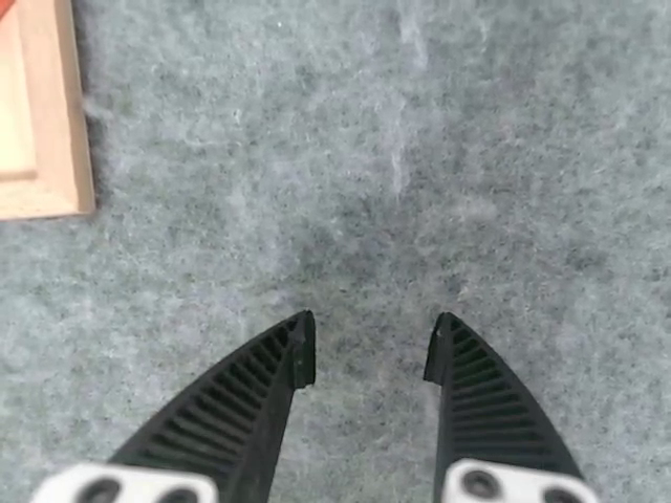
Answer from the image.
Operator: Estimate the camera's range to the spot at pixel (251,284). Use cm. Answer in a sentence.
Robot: The camera sees the spot at pixel (251,284) at a depth of 13.5 cm.
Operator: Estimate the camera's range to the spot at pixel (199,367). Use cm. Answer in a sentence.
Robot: The camera sees the spot at pixel (199,367) at a depth of 13.6 cm.
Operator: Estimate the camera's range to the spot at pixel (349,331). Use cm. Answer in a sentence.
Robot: The camera sees the spot at pixel (349,331) at a depth of 13.7 cm.
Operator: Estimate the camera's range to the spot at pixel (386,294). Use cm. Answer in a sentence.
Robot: The camera sees the spot at pixel (386,294) at a depth of 13.6 cm.
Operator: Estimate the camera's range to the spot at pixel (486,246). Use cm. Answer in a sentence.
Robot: The camera sees the spot at pixel (486,246) at a depth of 13.7 cm.
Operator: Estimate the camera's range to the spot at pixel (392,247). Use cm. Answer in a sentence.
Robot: The camera sees the spot at pixel (392,247) at a depth of 13.6 cm.
